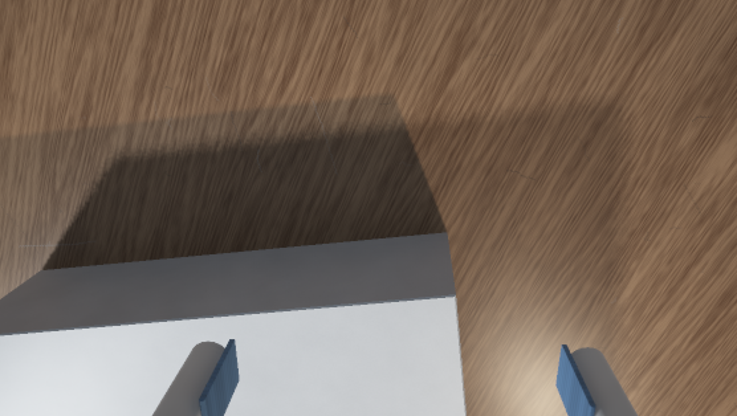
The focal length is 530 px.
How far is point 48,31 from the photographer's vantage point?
0.971 ft

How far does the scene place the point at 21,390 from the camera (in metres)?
0.290

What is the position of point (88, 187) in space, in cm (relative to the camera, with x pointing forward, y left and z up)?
(32.7, 16.5, 1.2)

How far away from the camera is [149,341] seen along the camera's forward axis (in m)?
0.272

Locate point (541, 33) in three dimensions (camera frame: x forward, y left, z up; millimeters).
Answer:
(274, -91, 91)

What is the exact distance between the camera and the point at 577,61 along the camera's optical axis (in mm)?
277

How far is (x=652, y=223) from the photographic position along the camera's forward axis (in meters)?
0.305

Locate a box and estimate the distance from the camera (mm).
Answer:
[300, 407], 280 mm

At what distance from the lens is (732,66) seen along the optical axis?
271mm

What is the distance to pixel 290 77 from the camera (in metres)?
0.293

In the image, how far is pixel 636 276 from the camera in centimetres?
31.8
